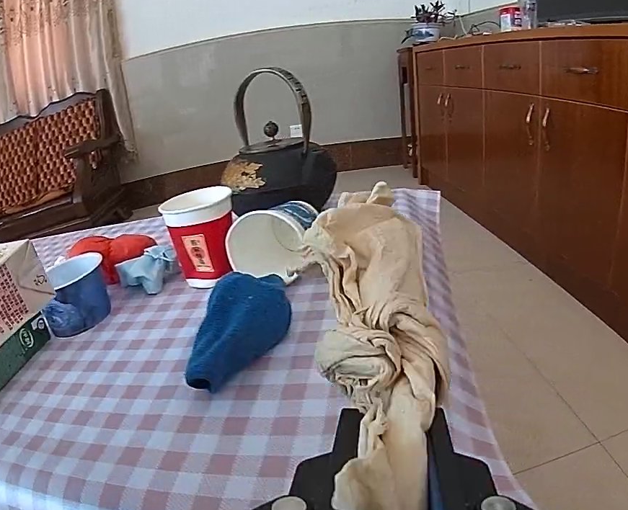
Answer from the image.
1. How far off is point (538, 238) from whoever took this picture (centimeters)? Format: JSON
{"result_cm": 125.2}
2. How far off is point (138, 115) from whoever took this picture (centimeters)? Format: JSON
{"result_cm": 258.4}
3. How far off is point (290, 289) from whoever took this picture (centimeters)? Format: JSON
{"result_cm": 37.3}
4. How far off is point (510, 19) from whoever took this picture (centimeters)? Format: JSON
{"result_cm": 160.3}
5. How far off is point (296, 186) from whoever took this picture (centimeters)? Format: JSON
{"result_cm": 49.7}
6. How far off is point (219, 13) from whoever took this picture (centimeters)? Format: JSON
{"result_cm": 239.9}
